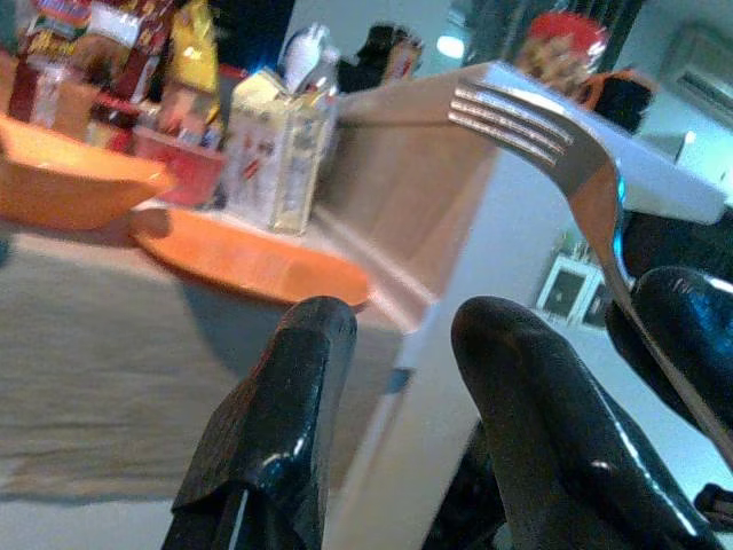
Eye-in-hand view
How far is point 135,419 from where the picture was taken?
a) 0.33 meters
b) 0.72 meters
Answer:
a) 0.33 meters
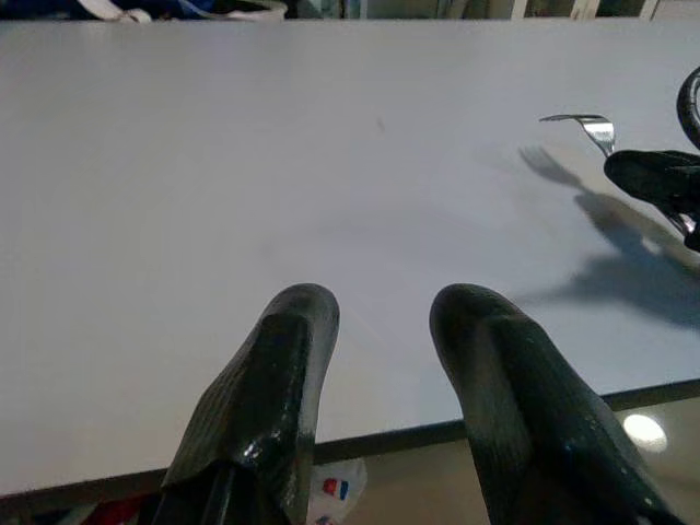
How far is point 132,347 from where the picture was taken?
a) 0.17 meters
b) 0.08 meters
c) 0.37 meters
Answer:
a) 0.17 meters
